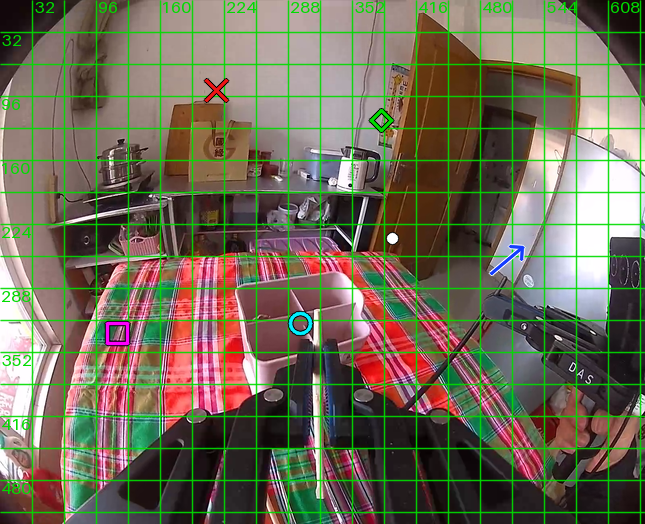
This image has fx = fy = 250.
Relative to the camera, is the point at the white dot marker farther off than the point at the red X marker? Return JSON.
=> {"value": true}
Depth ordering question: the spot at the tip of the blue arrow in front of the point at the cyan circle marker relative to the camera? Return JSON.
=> {"value": false}
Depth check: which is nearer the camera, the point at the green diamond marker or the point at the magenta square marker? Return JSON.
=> {"value": "point at the magenta square marker"}
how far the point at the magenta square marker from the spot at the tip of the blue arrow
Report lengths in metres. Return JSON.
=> {"value_m": 3.15}
